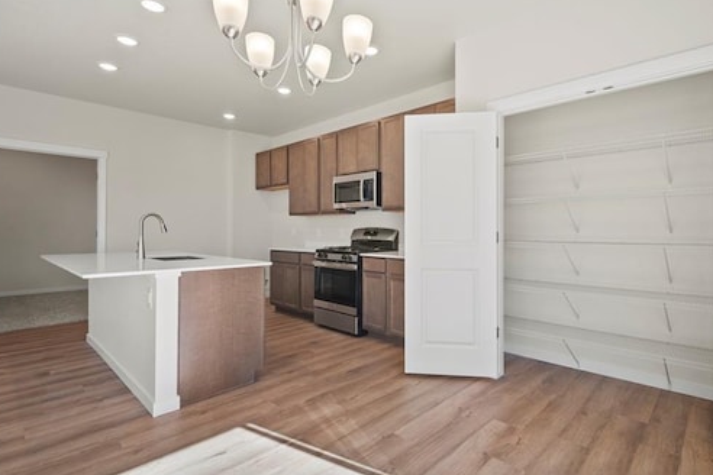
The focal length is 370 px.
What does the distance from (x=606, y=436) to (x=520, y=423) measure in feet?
1.47

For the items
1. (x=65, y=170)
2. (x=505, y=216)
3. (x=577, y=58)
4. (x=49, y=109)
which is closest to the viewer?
(x=577, y=58)

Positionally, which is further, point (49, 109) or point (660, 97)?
point (49, 109)

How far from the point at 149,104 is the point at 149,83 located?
86cm

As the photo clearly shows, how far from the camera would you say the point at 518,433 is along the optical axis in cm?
202

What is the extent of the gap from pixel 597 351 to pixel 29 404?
402 cm

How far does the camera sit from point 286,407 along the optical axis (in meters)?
2.46

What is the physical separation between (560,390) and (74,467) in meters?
2.84

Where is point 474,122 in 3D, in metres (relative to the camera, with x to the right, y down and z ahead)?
(0.92, -0.88, 2.74)

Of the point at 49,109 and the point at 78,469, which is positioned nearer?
the point at 78,469

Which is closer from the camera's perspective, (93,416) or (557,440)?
(557,440)

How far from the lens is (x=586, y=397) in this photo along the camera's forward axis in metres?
2.42

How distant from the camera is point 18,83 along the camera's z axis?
4.47 meters

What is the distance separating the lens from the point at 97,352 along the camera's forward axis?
12.2ft

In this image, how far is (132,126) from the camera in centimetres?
537

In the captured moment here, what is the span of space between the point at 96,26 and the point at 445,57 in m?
2.86

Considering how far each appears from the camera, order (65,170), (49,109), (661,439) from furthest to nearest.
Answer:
(65,170), (49,109), (661,439)

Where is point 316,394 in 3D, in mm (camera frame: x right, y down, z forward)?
(-251, 1078, 2636)

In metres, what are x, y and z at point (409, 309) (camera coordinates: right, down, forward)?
(0.45, 0.58, 2.99)

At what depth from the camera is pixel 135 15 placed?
2.93 meters

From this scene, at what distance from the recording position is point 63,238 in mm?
7761

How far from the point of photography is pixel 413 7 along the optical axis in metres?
2.63

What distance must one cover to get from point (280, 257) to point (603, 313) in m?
3.99
